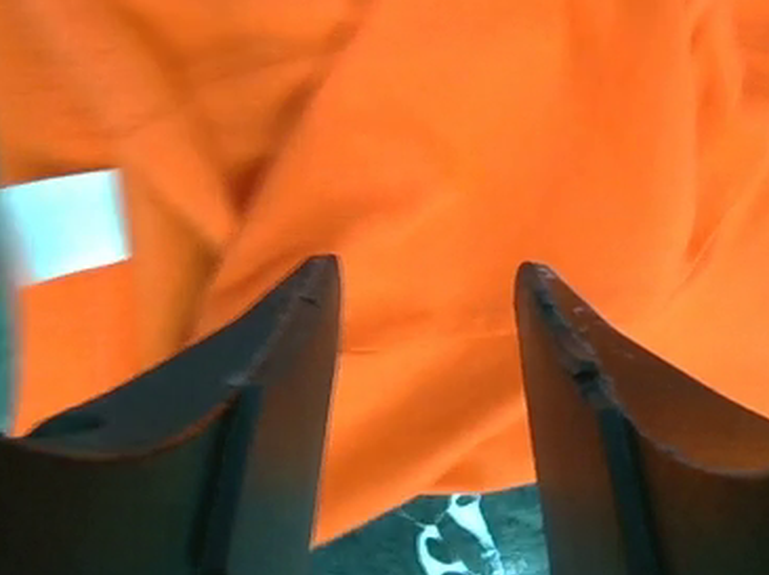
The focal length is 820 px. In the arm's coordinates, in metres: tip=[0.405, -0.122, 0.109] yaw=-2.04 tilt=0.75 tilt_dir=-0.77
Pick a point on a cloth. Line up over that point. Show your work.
Cloth: pixel (656, 36)
Where the gripper would land: (349, 198)
Error right in the image ≈ 0.087 m
Error up in the image ≈ 0.046 m
Image right, in the arm's axes = (cos(yaw), sin(yaw)) = (cos(-2.04), sin(-2.04)) = (-0.452, -0.892)
Image up, in the arm's axes = (-sin(yaw), cos(yaw)) = (0.892, -0.452)
Move = error right × image right + error up × image up = 0.087 × (-0.452, -0.892) + 0.046 × (0.892, -0.452) = (0.002, -0.098) m
Target = tip + move = (0.405, -0.122) + (0.002, -0.098) = (0.407, -0.220) m
Distance to move = √(0.002² + (-0.098)²) = 0.098 m
Lined up to begin with (within 0.02 m)? 0.098 ≥ 0.02, so no
